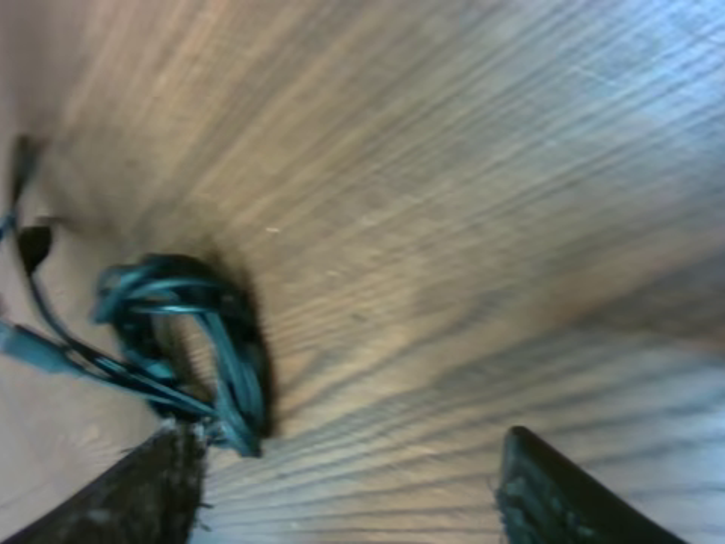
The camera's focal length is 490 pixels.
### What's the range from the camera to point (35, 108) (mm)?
The camera is 276 mm from point (35, 108).

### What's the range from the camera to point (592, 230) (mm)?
The camera is 103 mm from point (592, 230).

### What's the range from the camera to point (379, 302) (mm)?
The camera is 151 mm from point (379, 302).

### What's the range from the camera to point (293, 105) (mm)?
The camera is 145 mm from point (293, 105).

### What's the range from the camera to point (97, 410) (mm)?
The camera is 428 mm from point (97, 410).

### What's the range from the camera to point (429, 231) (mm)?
The camera is 130 mm from point (429, 231).

